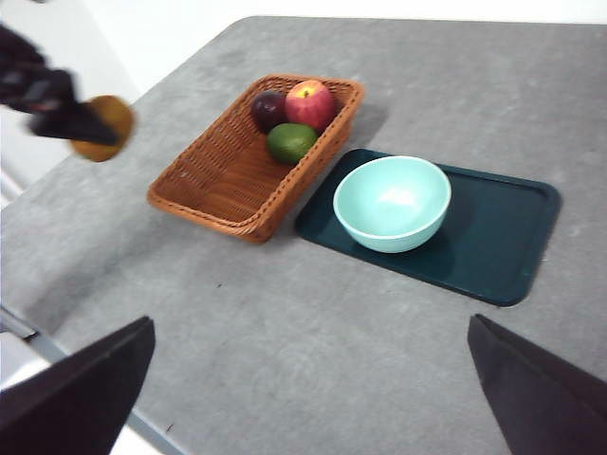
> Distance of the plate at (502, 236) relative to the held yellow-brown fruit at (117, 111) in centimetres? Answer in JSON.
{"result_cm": 41.1}
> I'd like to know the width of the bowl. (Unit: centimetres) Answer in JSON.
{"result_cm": 11.9}
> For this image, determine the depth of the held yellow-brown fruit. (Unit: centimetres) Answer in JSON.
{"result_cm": 43.0}
